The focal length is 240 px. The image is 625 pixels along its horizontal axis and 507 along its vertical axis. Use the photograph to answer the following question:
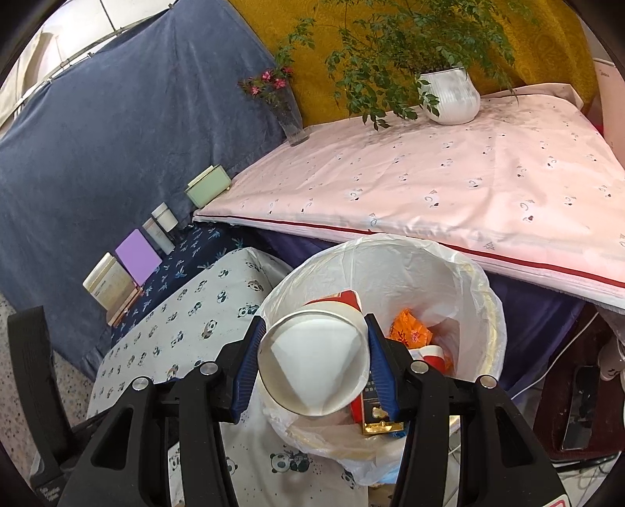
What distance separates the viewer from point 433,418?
0.166ft

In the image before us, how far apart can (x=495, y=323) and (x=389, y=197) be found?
21.8 cm

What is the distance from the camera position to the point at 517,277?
0.551 ft

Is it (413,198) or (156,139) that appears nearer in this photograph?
(413,198)

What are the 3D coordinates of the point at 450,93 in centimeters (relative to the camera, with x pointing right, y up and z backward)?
(29.4, 36.6, -36.5)

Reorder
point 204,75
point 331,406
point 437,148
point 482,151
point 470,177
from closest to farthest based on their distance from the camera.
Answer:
point 331,406, point 470,177, point 482,151, point 437,148, point 204,75

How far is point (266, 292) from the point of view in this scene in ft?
1.335

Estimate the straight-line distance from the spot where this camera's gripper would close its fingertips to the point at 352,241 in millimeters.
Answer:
191

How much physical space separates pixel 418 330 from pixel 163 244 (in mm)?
1067

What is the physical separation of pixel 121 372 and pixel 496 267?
715mm

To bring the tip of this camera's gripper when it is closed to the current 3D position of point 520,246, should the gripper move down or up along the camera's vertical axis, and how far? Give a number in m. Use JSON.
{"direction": "up", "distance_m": 0.051}

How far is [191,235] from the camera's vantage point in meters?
0.995

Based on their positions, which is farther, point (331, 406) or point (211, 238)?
point (211, 238)

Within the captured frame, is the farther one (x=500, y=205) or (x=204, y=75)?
(x=204, y=75)

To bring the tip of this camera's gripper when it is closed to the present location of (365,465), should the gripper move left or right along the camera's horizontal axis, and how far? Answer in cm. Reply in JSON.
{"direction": "right", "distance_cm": 3.5}

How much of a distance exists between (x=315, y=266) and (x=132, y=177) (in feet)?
3.318

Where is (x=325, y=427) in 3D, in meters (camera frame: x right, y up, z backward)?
(0.010, -0.147, -0.180)

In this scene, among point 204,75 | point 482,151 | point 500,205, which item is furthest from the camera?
point 204,75

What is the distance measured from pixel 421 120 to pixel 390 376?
68.7 cm

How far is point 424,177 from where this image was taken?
0.318 metres

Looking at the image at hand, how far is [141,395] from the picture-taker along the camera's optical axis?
5.4 centimetres

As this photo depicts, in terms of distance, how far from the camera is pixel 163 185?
906 mm

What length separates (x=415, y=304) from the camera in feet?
1.073

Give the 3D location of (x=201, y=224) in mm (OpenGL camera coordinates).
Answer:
(-516, 174, -1019)

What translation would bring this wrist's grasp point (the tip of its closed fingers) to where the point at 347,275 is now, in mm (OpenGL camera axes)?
(44, 19, -198)

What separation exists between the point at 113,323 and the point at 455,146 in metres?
1.217

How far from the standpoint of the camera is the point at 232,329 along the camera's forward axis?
32.3 cm
